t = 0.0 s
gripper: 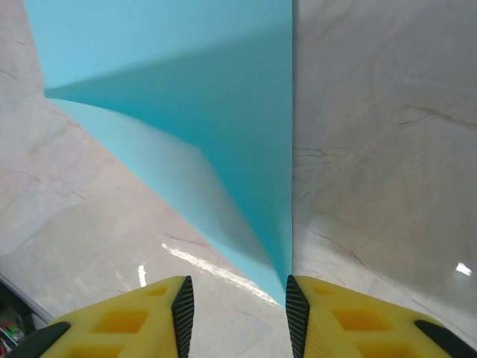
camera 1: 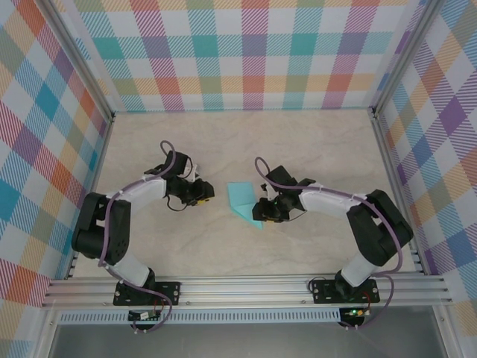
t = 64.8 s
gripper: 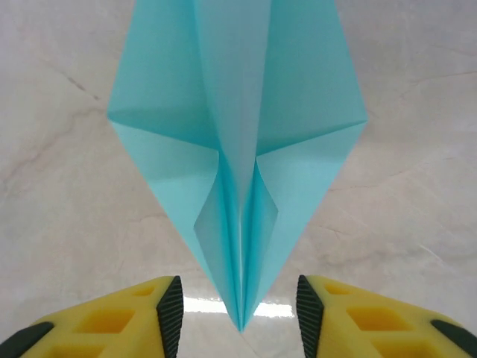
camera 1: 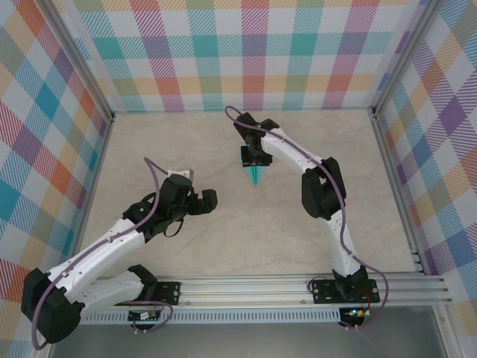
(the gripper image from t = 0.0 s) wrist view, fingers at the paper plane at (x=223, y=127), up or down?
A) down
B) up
B
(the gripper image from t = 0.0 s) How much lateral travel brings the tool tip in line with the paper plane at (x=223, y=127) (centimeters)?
Left by 0.6 centimeters
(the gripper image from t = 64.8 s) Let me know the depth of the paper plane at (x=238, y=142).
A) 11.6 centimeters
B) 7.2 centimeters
A
